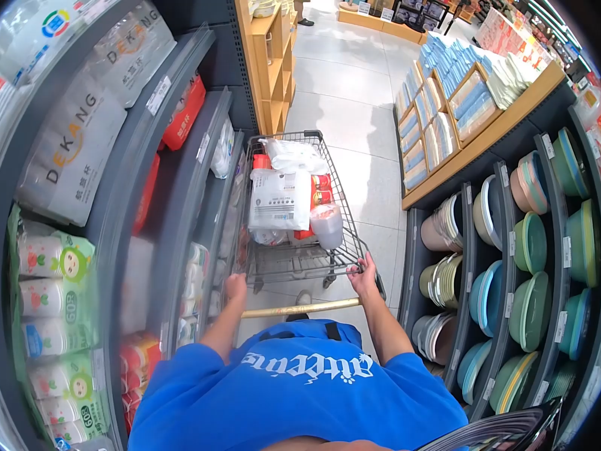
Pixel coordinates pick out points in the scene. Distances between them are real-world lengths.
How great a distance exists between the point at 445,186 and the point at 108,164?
1.627 metres

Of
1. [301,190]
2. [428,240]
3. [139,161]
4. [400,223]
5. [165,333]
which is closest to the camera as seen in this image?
[139,161]

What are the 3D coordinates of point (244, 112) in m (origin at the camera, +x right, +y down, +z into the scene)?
(-0.247, -0.525, 0.953)

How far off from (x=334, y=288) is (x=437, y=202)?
0.954m

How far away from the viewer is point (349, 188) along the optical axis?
1.865m

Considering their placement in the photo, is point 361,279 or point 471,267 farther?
point 471,267

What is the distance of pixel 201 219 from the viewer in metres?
0.982

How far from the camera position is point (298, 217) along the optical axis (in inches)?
36.94

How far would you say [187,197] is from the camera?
0.641 m

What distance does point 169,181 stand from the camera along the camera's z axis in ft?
2.333

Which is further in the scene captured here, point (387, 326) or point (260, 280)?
point (260, 280)

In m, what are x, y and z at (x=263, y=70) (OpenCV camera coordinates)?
(-0.140, -0.650, 0.799)

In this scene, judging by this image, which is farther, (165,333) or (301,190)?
(301,190)

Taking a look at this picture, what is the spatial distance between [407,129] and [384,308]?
5.693ft

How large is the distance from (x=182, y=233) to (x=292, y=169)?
533 millimetres

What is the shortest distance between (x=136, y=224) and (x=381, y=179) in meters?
1.799

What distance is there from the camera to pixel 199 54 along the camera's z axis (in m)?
0.467

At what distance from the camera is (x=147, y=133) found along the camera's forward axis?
0.382m

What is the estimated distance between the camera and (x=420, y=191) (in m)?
1.521

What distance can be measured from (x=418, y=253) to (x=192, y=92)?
5.628 feet

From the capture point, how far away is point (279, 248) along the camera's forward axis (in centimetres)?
128.5

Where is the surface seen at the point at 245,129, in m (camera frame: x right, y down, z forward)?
(-0.266, -0.485, 1.074)

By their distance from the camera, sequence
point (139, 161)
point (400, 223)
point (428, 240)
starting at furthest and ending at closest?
1. point (400, 223)
2. point (428, 240)
3. point (139, 161)
